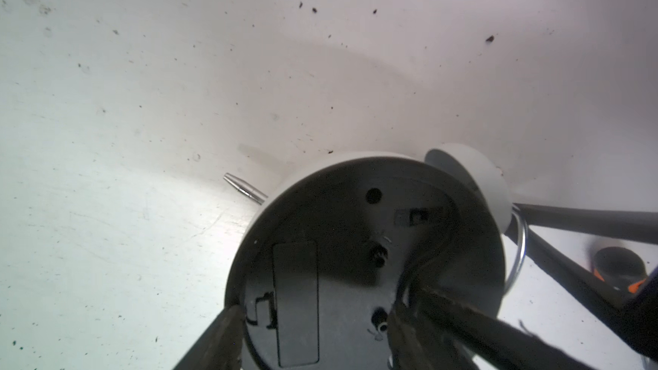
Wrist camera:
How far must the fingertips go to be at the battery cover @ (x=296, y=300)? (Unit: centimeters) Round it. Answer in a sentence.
The Euclidean distance from the gripper fingertips to the battery cover @ (x=296, y=300) is 1 centimeter.
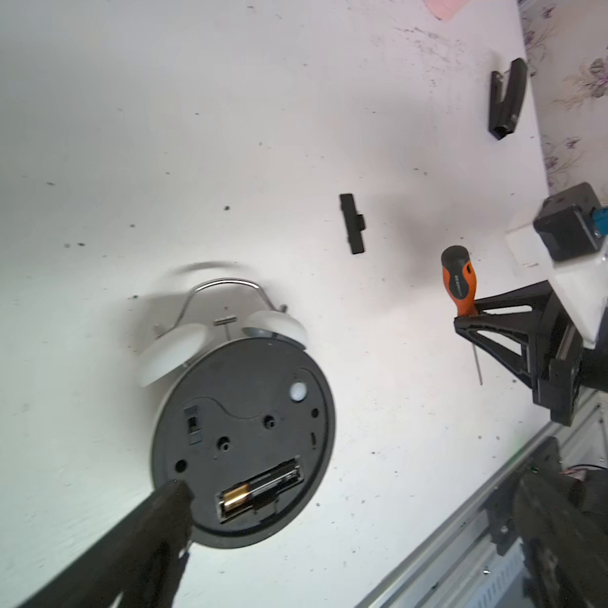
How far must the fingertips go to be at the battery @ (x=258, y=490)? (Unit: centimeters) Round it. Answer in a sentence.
The Euclidean distance from the gripper fingertips to the battery @ (x=258, y=490) is 15 centimeters.
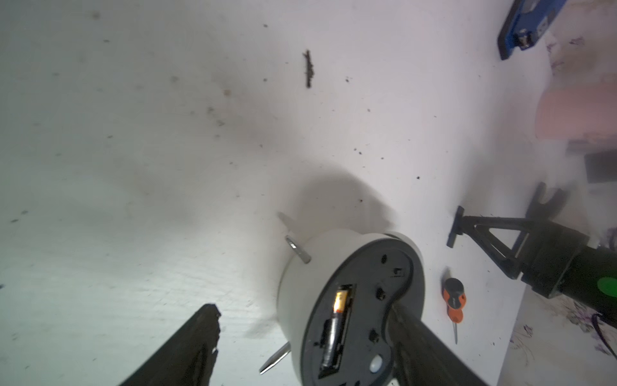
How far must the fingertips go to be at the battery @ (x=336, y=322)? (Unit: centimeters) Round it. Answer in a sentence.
The Euclidean distance from the gripper fingertips to the battery @ (x=336, y=322) is 5 centimeters.
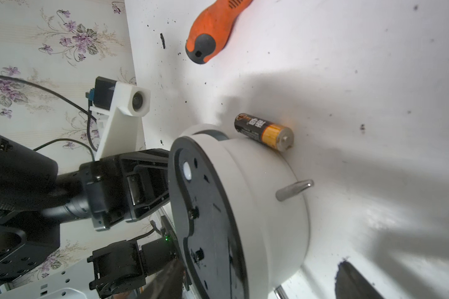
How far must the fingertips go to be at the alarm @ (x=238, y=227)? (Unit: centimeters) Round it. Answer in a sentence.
The Euclidean distance from the gripper fingertips to the alarm @ (x=238, y=227) is 2 centimeters.
